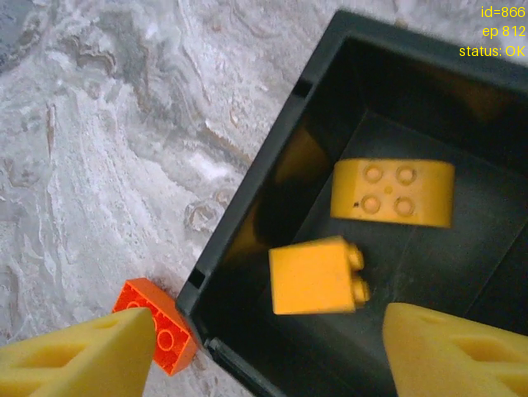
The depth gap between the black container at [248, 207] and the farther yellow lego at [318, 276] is 21 millimetres.
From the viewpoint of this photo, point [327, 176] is 193 millimetres away.
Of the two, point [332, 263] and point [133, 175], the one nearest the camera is point [332, 263].
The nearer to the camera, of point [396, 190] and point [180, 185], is point [396, 190].
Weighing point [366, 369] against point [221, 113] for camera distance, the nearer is point [366, 369].
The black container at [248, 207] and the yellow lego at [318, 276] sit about 51 millimetres from each other.
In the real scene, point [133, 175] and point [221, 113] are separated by 90 millimetres, point to point.
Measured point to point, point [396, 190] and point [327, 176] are 44 millimetres apart.
